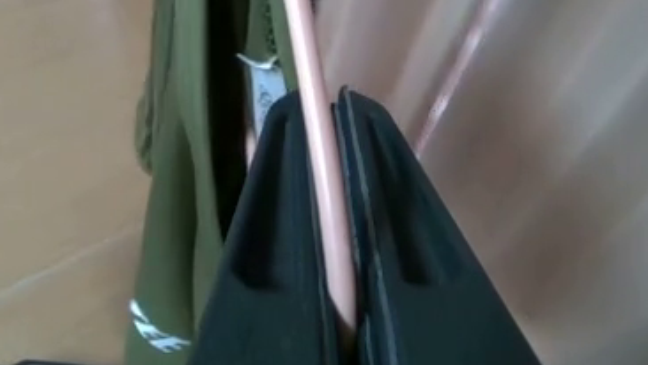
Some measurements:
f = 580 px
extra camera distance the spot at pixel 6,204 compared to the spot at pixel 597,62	453 millimetres
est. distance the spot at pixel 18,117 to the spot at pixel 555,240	1080 millimetres
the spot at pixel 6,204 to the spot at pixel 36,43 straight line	433 millimetres
